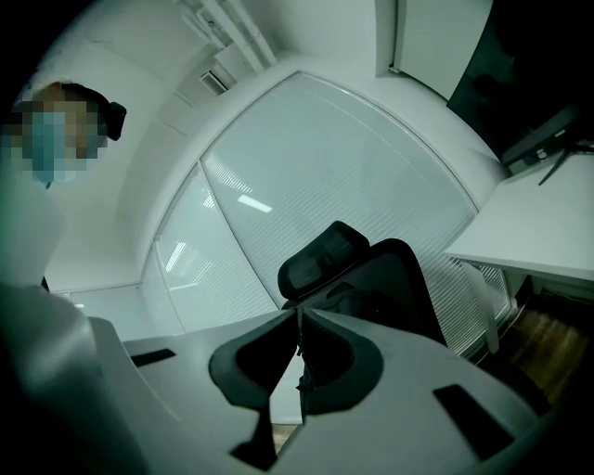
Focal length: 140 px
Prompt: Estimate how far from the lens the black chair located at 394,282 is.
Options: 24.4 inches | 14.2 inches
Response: 14.2 inches

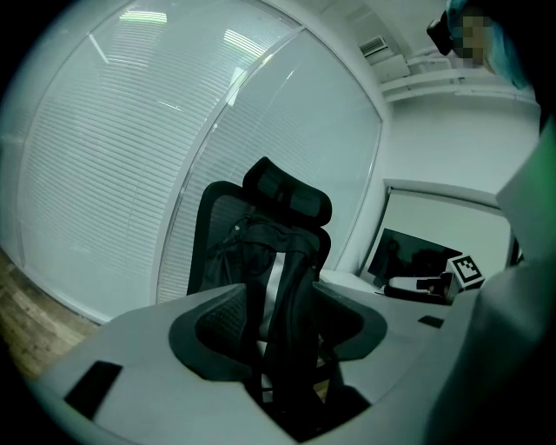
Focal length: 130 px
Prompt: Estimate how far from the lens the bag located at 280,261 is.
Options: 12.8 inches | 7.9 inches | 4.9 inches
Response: 12.8 inches

